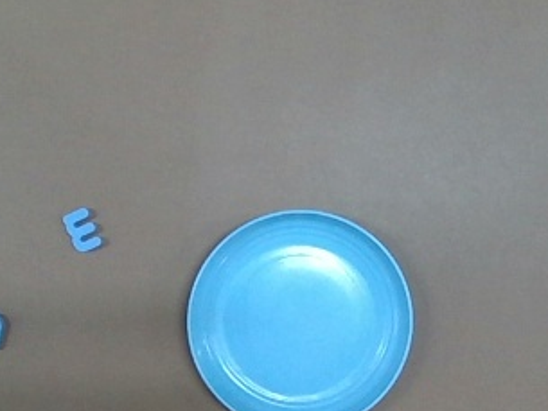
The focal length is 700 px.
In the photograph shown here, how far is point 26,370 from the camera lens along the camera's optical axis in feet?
2.05

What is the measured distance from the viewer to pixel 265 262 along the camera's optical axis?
0.62m

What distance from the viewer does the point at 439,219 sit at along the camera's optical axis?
625 mm

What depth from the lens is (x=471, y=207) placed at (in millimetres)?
625

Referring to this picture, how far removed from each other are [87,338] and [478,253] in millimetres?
363

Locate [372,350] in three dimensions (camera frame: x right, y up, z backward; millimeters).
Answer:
(89, -131, -614)

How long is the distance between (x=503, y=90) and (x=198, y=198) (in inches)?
11.37

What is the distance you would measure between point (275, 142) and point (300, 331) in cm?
17.0

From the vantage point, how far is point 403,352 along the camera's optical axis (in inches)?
23.62

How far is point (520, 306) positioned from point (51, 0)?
19.64 inches

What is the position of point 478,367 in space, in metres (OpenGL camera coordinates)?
(0.188, -0.148, -0.620)

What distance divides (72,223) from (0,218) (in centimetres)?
6.6

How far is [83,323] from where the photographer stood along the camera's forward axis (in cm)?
62.6

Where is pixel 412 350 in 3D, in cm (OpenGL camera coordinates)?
(12.6, -13.3, -62.2)

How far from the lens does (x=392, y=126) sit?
24.73 inches

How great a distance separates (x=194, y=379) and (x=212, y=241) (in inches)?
5.01

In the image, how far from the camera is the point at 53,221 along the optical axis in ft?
2.06

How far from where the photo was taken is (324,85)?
24.80 inches
